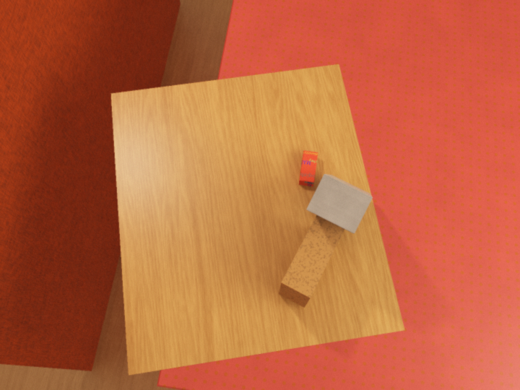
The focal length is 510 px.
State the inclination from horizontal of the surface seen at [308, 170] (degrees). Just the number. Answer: 0
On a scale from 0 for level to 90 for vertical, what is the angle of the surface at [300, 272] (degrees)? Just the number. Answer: 0
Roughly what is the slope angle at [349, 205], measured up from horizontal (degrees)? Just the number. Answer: 25
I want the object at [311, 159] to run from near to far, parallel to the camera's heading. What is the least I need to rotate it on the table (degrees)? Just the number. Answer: 8
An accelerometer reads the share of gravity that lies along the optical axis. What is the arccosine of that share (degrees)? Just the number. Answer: 20
